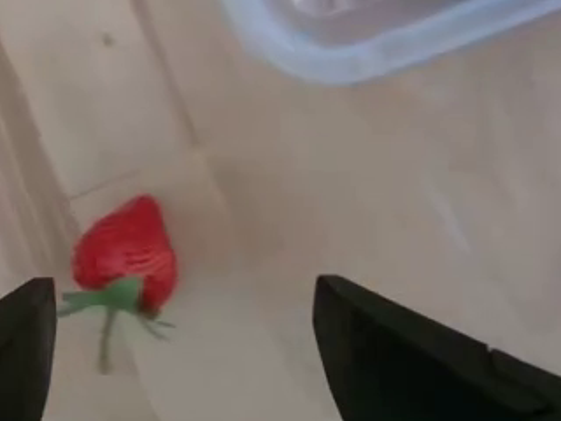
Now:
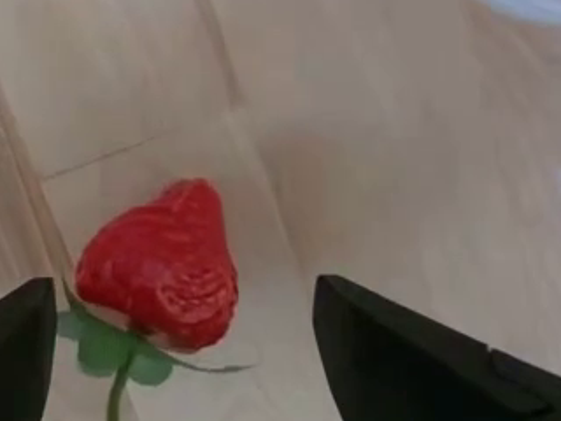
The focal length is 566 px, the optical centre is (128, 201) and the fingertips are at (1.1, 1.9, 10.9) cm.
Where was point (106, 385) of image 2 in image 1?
[97, 323]
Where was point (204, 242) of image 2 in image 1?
[146, 236]
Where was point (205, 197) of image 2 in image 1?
[147, 205]
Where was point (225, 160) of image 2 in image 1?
[190, 183]
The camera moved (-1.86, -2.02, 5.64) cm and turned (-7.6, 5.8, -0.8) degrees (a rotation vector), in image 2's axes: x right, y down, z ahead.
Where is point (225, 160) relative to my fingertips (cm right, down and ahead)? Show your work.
In image 1: (190, 183)
Lens distortion: small
Corrected for the turn = (190, 183) rotated by (7.6, -5.8, 0.8) degrees = (134, 108)
Disparity in x = 134 - 225 = -91 px
Pixels from centre = 134 - 128 = 6 px
Depth = (focal length · move right - pixels from centre · move ahead) / disparity = (566 · (-1.86) - 6 · 5.64) / (-91) = (-1052.76 - 33.84) / (-91) = -1086.6 / (-91) = 11.9 cm
Right of the camera = (x - centre x) · depth / focal length = (225 - 128) · 11.9 / 566 = 2.0 cm
Down from the camera = (y - centre y) · depth / focal length = (160 - 201) · 11.9 / 566 = -0.9 cm
From the fingertips = (right, down, depth) - fingertips = (2.0, -0.9, 11.9) - (1.1, 1.9, 10.9) = (0.9, -2.8, 1.0) cm
Between the fingers? no
